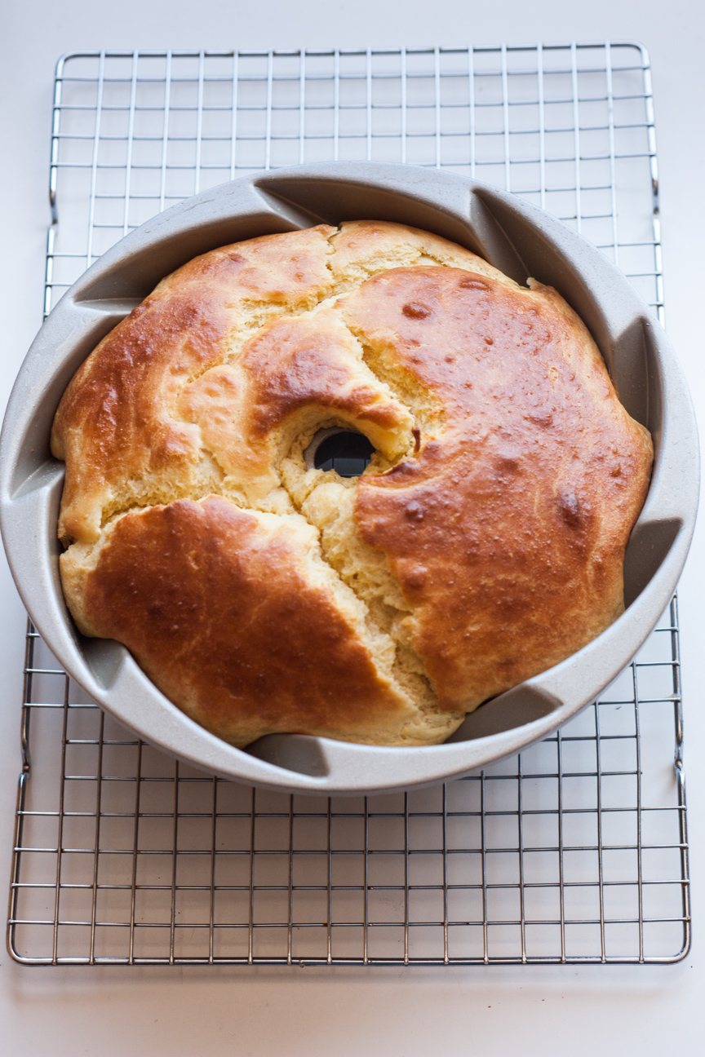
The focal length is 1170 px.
Give the 3D distance separating the cracked crust at (x=322, y=543) and the metal wire grid at (x=408, y=849).
a) 0.15m b) 0.23m
Answer: a
Give the 3D distance separating the center hole of cake at (x=340, y=452) and the surface at (x=494, y=325).
a) 0.04m b) 0.08m
Answer: b
Give the 3D distance separating the surface at (x=260, y=711) and the surface at (x=583, y=853).
a) 0.28m b) 0.09m c) 0.16m d) 0.05m
Answer: c
How far is the metal wire grid at (x=408, y=849) from me, looking through this camera?
a) 0.85m b) 0.48m
Answer: b
